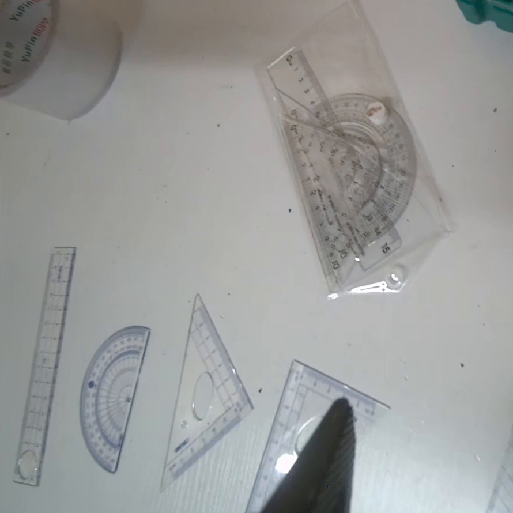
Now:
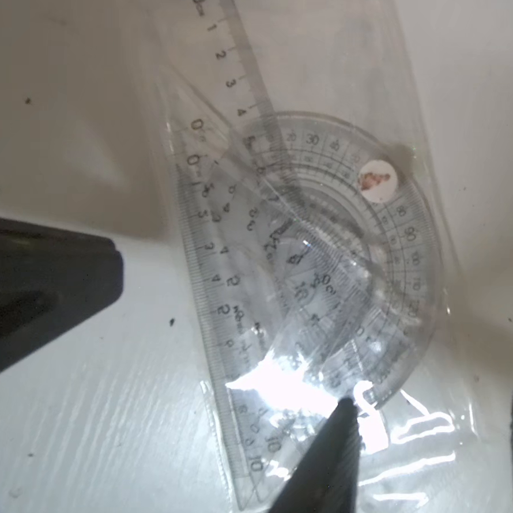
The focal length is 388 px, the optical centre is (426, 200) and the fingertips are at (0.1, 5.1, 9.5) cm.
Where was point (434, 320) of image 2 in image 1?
[413, 175]
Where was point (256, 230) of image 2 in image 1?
[324, 152]
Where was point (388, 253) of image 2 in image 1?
[387, 148]
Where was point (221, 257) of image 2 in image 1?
[309, 168]
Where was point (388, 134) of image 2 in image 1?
[379, 93]
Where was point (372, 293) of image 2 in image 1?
[382, 170]
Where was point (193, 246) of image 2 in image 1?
[296, 166]
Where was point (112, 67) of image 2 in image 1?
[254, 99]
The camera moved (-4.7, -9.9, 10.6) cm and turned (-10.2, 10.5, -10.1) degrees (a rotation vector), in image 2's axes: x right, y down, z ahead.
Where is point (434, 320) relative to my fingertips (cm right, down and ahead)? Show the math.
Match in image 1: (413, 175)
Lens distortion: small
Corrected for the turn = (413, 175) rotated by (10.2, -10.5, 10.1) degrees = (351, 94)
Parallax in y = 94 - 320 = -226 px
Pixels from centre = 94 - 200 = -106 px
Depth = (focal length * move down - pixels from centre * move ahead) / parallax = (388 * (-9.9) - (-106) * 10.6) / (-226) = (-3841.2 - (-1123.6)) / (-226) = -2717.6 / (-226) = 12.0 cm
Right of the camera ≈ 0.2 cm
Down from the camera ≈ 3.5 cm
From the fingertips = (right, down, depth) - fingertips = (0.2, 3.5, 12.0) - (0.1, 5.1, 9.5) = (0.1, -1.6, 2.5) cm
Between the fingers? no
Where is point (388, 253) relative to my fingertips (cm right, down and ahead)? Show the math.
Match in image 1: (387, 148)
Lens distortion: small
Corrected for the turn = (387, 148) rotated by (10.2, -10.5, 10.1) degrees = (327, 59)
Parallax in y = 59 - 253 = -194 px
Pixels from centre = 59 - 200 = -141 px
Depth = (focal length * move down - pixels from centre * move ahead) / parallax = (388 * (-9.9) - (-141) * 10.6) / (-194) = (-3841.2 - (-1494.6)) / (-194) = -2346.6 / (-194) = 12.1 cm
Right of the camera ≈ -1.2 cm
Down from the camera ≈ 1.5 cm
From the fingertips = (right, down, depth) - fingertips = (-1.2, 1.5, 12.1) - (0.1, 5.1, 9.5) = (-1.3, -3.6, 2.6) cm
Between the fingers? no
